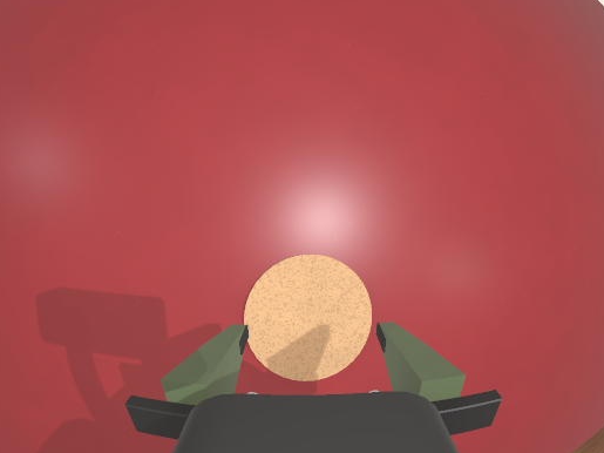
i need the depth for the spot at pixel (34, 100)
178 mm

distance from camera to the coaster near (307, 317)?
201 mm

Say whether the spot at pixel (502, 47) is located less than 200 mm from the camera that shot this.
no

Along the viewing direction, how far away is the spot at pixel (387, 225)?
221 mm

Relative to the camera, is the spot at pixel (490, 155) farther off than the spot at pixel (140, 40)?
yes

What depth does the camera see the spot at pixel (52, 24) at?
184 mm

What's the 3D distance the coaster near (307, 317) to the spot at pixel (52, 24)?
357 mm

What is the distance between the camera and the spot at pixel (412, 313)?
219 mm

